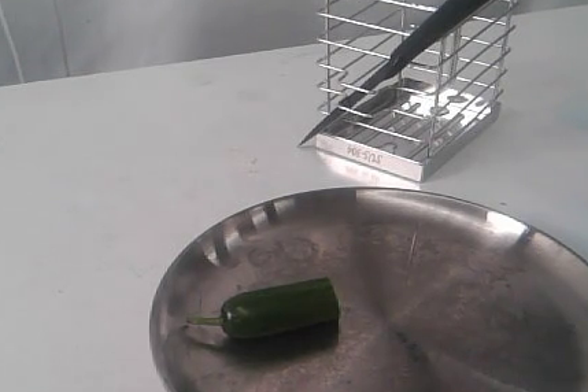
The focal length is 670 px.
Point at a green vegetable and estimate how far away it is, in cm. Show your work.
Location: (285, 307)
Edge pixels: (199, 324), (337, 299)
Span in the image = sqrt((337 - 199)^2 + (324 - 299)^2) = 140 px
Physical span ≈ 7.6 cm
Depth = focal length * physical span / span in the image = 670 * 7.6 / 140 = 36.4 cm
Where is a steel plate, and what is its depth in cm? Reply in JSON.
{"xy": [480, 372], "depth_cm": 34.6}
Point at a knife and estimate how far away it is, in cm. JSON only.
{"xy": [414, 43], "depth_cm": 52.3}
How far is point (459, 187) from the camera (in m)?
0.520
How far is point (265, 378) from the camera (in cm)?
34.0
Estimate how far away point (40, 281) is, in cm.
41.2
